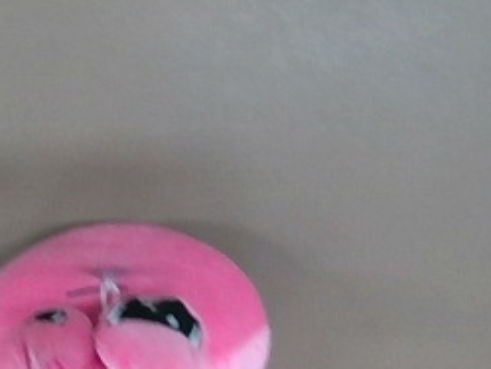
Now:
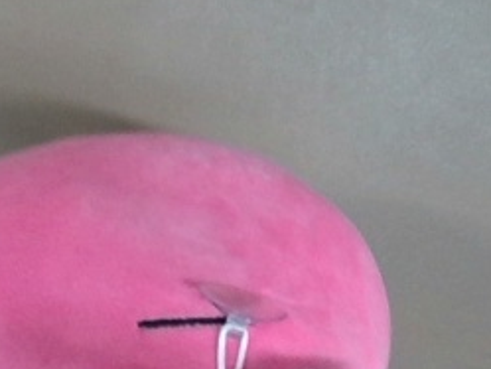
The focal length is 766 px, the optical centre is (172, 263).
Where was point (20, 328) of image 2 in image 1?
moved
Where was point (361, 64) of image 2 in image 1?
[157, 40]
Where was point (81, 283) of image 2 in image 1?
moved
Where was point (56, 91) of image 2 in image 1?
out of view
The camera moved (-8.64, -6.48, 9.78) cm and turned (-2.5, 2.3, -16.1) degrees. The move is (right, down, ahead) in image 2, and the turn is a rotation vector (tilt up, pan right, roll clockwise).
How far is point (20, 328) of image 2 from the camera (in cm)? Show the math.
In image 1: it moved, so can't triangulate
Depth by eye ≈ 23.5 cm
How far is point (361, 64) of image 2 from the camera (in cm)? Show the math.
In image 1: (157, 40)
Lens distortion: small
Without the rotation = (157, 40) rotated by (2.5, -2.3, 16.1) degrees = (194, 4)
Parallax in x = 194 - 361 = -167 px
Pixels from centre = 194 - 172 = 22 px
Depth = (focal length × move right - pixels from centre × move ahead) / parallax = (766 × (-8.64) - 22 × 9.78) / (-167) = (-6618.24 - 215.16) / (-167) = -6833.4 / (-167) = 40.9 cm
